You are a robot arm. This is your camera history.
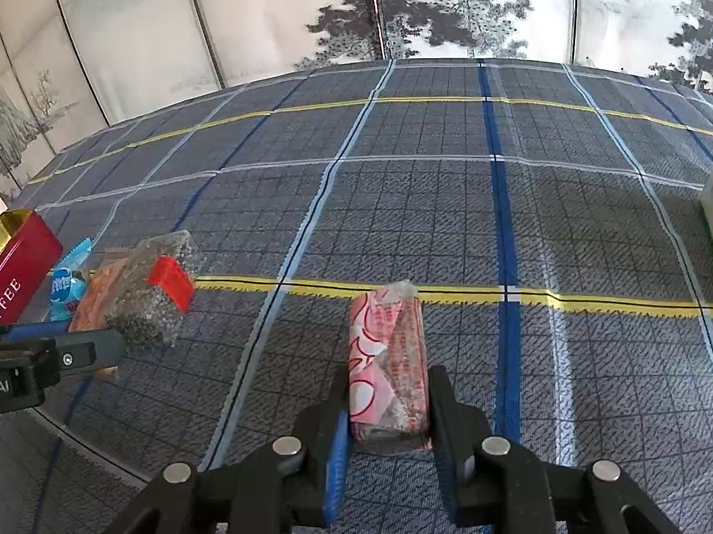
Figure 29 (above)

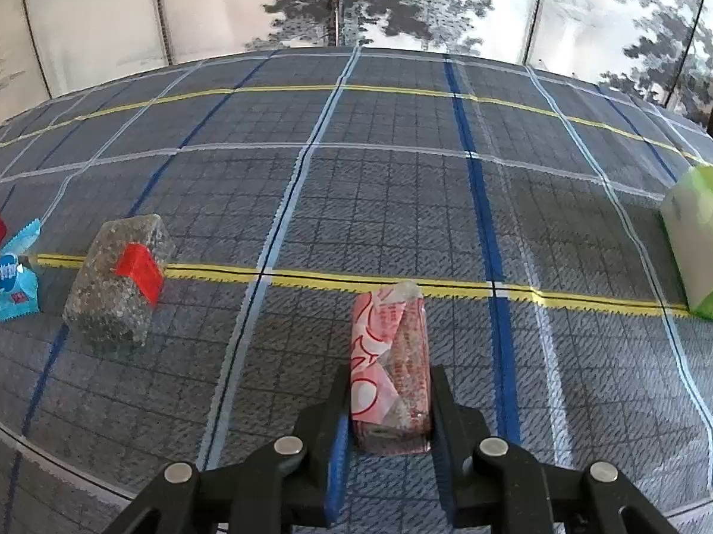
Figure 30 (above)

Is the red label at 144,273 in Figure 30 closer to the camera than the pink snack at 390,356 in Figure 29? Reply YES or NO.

NO

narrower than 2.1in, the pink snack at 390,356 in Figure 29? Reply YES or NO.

YES

